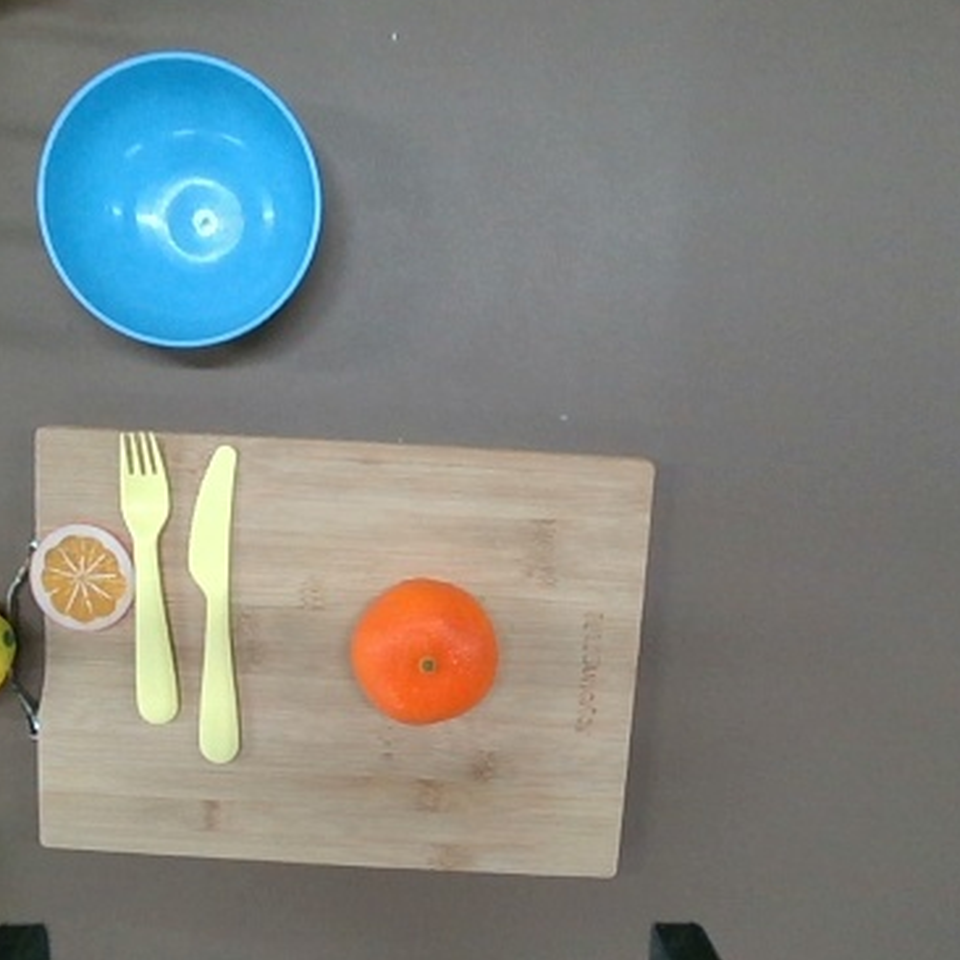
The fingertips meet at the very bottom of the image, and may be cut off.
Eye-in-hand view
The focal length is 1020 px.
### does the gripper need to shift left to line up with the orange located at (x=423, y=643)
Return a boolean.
false

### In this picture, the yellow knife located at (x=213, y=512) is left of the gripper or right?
left

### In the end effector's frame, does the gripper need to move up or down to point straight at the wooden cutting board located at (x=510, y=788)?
down

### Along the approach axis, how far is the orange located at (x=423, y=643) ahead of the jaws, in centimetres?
33.2 centimetres

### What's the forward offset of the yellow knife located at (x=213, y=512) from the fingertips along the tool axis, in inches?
15.0 inches

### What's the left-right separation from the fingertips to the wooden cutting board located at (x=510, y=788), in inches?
2.4 inches right

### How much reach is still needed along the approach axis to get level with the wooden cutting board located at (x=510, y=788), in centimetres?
39.8 centimetres

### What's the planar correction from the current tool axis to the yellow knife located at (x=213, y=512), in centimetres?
9.8 centimetres left and 5.5 centimetres up

